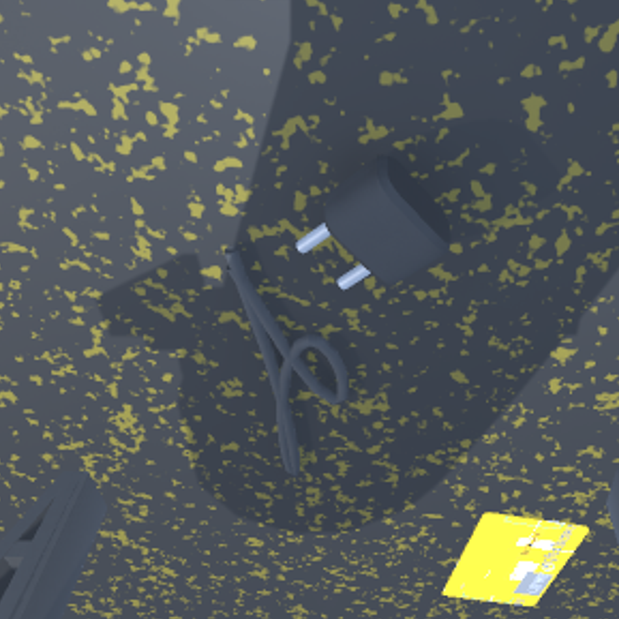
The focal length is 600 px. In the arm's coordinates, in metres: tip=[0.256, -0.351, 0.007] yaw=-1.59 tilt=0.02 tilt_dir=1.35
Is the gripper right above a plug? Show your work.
Plug: at (382, 223)
Going straight down, the gripper lands at: (376, 233)
Gap right in the picture ≈ 0.002 m
Gap up in the picture ≈ 0.004 m
Picture right, in the arm's axes = (cos(yaw), sin(yaw)) = (cos(-1.59), sin(-1.59)) = (-0.019, -1.000)
Picture up, in the arm's axes = (-sin(yaw), cos(yaw)) = (1.000, -0.019)
Move = gap right × picture right + gap up × picture up = 0.002 × (-0.019, -1.000) + 0.004 × (1.000, -0.019) = (0.004, -0.002) m
New position = tip + move = (0.256, -0.351) + (0.004, -0.002) = (0.260, -0.353) m
Distance to move = √(0.004² + (-0.002)²) = 0.004 m
Lined up (within 0.02 m)? 0.004 < 0.02, so yes
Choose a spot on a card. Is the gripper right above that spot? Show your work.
Card: at (512, 557)
Going straight down, the gripper lands at: (376, 233)
Gap right in the picture ≈ 0.059 m
Gap up in the picture ≈ -0.222 m
Picture right, in the arm's axes = (cos(yaw), sin(yaw)) = (cos(-1.59), sin(-1.59)) = (-0.019, -1.000)
Picture up, in the arm's axes = (-sin(yaw), cos(yaw)) = (1.000, -0.019)
Move = gap right × picture right + gap up × picture up = 0.059 × (-0.019, -1.000) + (-0.222) × (1.000, -0.019) = (-0.223, -0.055) m
New position = tip + move = (0.256, -0.351) + (-0.223, -0.055) = (0.033, -0.406) m
Distance to move = √((-0.223)² + (-0.055)²) = 0.230 m
Lined up (within 0.02 m)? 0.230 ≥ 0.02, so no
